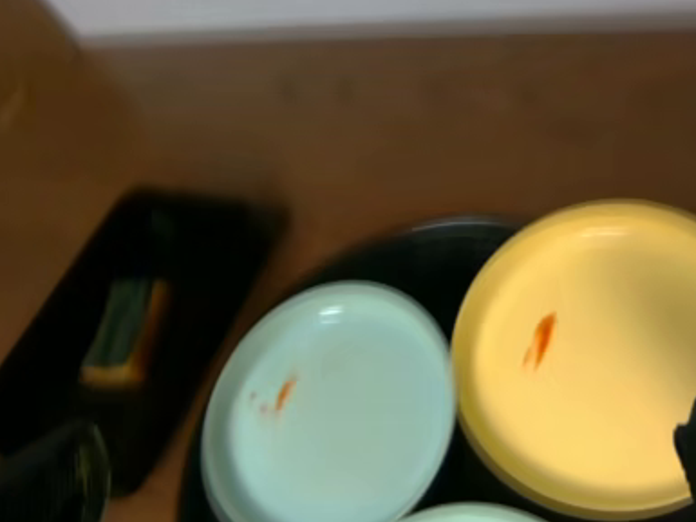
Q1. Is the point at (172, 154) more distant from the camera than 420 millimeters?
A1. Yes

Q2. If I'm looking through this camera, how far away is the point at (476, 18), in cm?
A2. 60.6

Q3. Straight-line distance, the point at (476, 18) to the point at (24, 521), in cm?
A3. 62.5

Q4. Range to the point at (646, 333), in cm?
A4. 34.3

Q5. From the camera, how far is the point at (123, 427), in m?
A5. 0.498

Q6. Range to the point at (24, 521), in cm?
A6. 8.3

